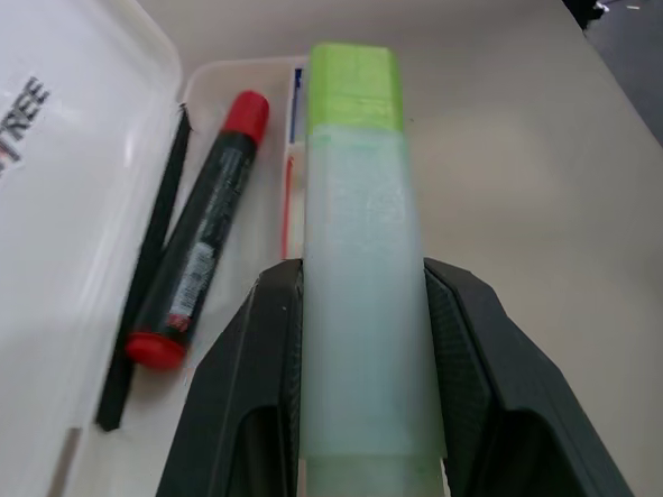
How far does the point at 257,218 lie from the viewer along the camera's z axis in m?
0.174

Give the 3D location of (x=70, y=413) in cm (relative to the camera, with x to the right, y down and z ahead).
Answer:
(-7.0, 4.4, 11.7)

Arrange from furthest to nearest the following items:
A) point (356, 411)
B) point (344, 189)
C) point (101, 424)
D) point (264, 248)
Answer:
point (264, 248), point (101, 424), point (344, 189), point (356, 411)

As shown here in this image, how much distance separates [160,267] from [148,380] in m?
0.036

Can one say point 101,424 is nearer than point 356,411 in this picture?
No

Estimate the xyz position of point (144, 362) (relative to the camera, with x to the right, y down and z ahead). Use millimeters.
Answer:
(-55, 33, 129)

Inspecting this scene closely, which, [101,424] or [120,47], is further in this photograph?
[120,47]

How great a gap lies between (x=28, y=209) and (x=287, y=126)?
99mm

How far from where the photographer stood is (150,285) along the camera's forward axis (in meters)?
0.141

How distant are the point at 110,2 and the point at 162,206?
0.086 m

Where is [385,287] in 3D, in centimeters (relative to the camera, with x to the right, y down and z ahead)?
(1.0, 0.8, 8.6)

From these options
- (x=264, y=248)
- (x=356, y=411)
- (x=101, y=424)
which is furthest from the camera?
(x=264, y=248)

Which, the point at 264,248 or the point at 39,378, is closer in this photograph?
the point at 39,378

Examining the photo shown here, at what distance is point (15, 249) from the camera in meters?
0.119

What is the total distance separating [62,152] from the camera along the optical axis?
0.140 meters

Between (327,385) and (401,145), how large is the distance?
0.059 metres

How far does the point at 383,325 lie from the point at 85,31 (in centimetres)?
15.7

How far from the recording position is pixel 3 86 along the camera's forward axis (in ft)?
0.414

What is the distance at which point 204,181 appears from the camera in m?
0.163

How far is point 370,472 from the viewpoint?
7.3cm

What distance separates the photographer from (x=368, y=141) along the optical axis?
106 millimetres

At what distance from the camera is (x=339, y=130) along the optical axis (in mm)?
108

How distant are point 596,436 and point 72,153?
15.7 cm
